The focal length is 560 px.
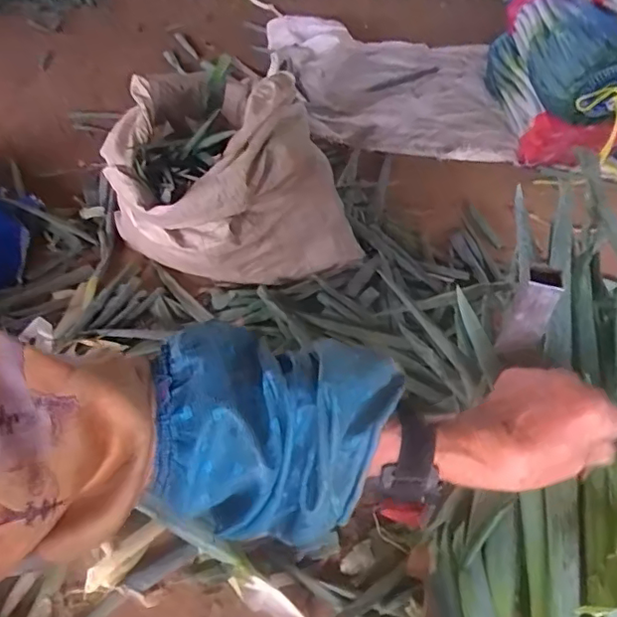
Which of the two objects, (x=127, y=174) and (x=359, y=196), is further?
(x=359, y=196)

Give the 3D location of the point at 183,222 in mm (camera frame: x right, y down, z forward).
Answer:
(-230, -160, 1041)

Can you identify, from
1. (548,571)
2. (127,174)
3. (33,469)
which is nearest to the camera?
(33,469)

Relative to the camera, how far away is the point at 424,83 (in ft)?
6.808

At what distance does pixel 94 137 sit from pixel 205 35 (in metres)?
0.743

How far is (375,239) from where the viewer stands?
1379 millimetres

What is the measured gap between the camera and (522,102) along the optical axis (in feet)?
6.140

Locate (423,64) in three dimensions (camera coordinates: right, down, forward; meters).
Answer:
(0.456, -0.967, 2.202)

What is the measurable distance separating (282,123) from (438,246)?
55.2cm

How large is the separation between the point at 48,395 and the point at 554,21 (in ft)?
6.448

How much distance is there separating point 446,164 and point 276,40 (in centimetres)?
120.9

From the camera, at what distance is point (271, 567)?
2.604ft

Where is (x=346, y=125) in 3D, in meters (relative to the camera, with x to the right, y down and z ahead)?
(0.128, -0.616, 1.884)

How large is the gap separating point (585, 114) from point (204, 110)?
1.055 m

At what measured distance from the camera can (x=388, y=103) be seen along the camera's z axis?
196.7 centimetres

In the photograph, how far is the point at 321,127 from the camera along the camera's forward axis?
185.7cm

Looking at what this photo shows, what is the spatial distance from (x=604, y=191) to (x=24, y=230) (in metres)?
1.594

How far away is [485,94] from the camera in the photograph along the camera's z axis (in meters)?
2.100

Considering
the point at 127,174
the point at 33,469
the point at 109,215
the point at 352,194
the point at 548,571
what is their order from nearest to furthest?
the point at 33,469
the point at 548,571
the point at 127,174
the point at 109,215
the point at 352,194

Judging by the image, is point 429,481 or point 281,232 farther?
point 281,232

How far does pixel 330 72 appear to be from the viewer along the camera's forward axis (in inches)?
91.35

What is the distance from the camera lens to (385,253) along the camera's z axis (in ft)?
4.496

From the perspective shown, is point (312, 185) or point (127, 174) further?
point (312, 185)
